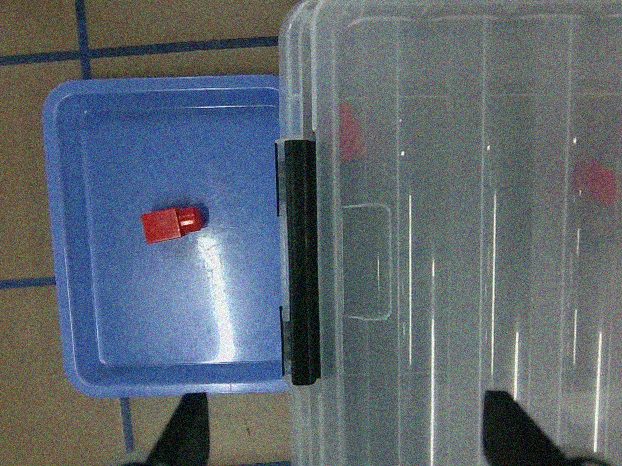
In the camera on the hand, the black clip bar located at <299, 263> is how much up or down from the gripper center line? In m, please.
up: 0.020
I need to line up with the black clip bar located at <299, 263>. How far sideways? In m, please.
left: 0.022
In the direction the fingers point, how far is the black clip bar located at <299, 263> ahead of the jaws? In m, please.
0.163
